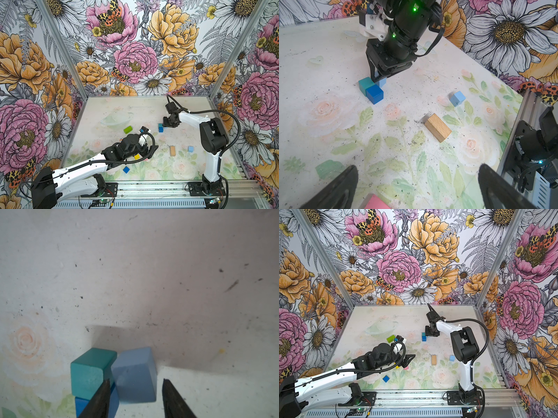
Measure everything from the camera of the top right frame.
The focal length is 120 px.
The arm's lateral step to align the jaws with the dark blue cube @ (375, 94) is 104 millimetres left.
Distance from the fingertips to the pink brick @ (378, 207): 172 millimetres.
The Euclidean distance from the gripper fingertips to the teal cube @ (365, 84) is 271 millimetres.
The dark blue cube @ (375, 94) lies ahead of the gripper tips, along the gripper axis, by 220 millimetres.
